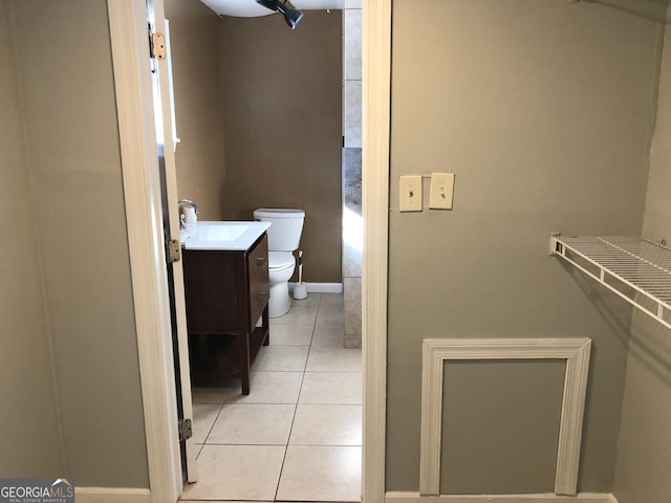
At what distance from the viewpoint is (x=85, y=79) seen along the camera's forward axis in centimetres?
175

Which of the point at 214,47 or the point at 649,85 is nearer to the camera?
the point at 649,85

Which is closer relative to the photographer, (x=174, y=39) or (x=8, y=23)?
(x=8, y=23)

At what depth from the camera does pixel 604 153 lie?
5.77ft

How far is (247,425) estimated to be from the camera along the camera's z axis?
8.75 ft

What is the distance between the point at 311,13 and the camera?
4.38 meters

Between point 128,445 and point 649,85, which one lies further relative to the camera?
point 128,445

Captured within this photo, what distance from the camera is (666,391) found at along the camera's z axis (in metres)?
1.66

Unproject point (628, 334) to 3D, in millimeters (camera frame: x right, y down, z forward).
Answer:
(1033, 294, 1874)

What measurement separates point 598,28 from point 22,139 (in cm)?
191

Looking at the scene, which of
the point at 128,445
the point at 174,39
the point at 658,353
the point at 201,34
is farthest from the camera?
the point at 201,34

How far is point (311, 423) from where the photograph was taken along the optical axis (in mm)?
2676

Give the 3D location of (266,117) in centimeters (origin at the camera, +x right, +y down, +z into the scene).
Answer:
(-59, -116, 460)

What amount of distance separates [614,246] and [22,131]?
198 centimetres

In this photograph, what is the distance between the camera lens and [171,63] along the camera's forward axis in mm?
3232

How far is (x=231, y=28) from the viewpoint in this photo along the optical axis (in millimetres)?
4438

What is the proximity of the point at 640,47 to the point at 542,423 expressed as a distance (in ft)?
4.35

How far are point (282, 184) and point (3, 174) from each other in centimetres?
307

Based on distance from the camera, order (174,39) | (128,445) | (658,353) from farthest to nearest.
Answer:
(174,39) → (128,445) → (658,353)

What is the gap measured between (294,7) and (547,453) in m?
3.37

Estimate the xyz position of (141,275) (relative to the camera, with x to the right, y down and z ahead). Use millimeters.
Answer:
(-681, 83, 1862)

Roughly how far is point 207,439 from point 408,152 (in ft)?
5.57

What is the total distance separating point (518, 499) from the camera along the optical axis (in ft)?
6.58
